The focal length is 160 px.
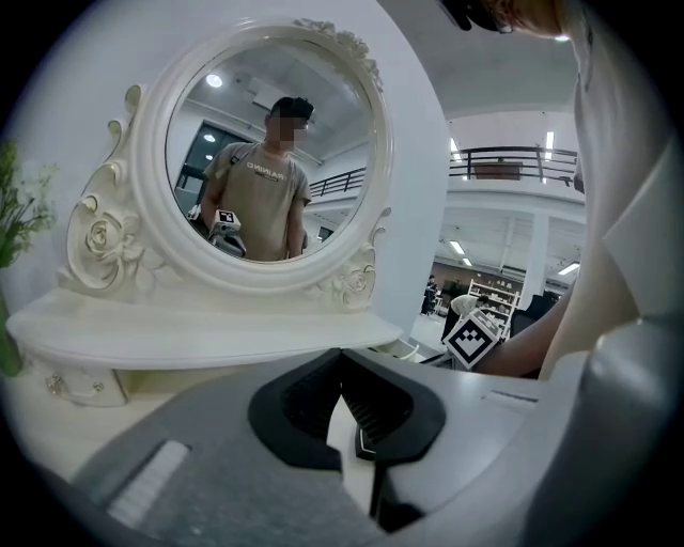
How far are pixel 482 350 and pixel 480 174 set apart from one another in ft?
12.35

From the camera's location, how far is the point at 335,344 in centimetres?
26.5

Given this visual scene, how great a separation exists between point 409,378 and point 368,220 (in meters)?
0.39

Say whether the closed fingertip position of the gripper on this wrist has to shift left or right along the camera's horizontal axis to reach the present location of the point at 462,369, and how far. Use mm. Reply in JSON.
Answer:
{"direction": "right", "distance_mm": 183}

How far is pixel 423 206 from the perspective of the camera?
25.51 inches

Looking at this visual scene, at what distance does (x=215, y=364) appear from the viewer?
14.4 cm

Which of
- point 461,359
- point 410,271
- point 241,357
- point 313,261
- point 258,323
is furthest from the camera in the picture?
point 410,271

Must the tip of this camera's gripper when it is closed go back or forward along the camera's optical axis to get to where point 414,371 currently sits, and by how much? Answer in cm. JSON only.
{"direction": "back", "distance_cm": 4.2}

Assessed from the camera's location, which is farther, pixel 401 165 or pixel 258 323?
pixel 401 165

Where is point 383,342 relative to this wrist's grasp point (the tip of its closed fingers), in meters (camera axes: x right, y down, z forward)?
(0.084, 0.107, 0.222)

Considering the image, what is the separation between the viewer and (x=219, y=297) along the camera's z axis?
23.2 centimetres

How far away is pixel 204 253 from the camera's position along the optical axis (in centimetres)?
19.8

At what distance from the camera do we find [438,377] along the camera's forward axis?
57mm

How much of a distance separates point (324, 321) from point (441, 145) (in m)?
1.11

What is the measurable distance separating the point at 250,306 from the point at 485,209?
3399 millimetres

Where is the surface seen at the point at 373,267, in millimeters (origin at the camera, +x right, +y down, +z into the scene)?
(93, -7, 464)

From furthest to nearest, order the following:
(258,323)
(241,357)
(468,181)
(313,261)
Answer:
(468,181) → (313,261) → (258,323) → (241,357)

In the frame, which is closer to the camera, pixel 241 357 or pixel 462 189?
pixel 241 357

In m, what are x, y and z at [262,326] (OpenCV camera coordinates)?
(-0.139, 0.100, 0.258)

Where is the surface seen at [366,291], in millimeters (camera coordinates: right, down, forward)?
(73, 64, 475)

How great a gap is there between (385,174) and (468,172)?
3.49 metres

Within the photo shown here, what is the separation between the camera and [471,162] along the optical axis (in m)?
2.34

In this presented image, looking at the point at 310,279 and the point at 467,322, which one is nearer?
the point at 467,322

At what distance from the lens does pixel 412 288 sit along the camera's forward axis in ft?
2.44

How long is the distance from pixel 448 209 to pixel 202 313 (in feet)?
12.22

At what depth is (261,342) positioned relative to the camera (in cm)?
21.2

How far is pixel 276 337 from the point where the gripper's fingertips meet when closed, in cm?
18.1
